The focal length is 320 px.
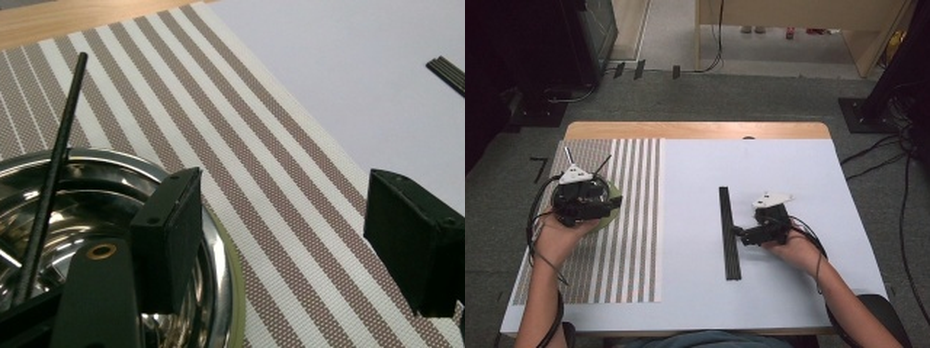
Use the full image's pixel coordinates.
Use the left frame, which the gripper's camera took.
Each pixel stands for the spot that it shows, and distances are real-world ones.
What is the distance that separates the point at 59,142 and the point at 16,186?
28 mm

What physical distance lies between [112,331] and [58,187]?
12.5 cm

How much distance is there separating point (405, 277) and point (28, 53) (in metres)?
0.30

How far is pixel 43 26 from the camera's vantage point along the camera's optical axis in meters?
0.30

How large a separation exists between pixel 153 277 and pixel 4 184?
112 millimetres

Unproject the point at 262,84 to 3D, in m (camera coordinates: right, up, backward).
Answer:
(0.025, 0.073, -0.257)

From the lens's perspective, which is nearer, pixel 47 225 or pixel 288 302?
pixel 47 225

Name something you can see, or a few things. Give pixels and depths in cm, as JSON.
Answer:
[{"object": "shiny round steel bowl", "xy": [105, 191], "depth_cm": 16.1}, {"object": "brown-and-white striped woven mat", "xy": [254, 145], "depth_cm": 22.4}]

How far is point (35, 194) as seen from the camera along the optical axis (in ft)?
0.51

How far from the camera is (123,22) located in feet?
0.95

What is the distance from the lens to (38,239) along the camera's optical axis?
0.13 meters

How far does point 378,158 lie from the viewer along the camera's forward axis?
0.22 meters

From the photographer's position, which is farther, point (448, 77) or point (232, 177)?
point (448, 77)

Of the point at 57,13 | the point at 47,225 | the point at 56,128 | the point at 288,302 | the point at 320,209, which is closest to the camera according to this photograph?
the point at 47,225

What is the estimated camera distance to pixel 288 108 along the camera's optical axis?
0.804ft

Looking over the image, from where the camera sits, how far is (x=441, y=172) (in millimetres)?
222

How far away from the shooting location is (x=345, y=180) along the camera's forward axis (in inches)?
8.38

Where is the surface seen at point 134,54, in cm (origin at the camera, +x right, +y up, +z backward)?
(-8.1, 10.0, -26.8)
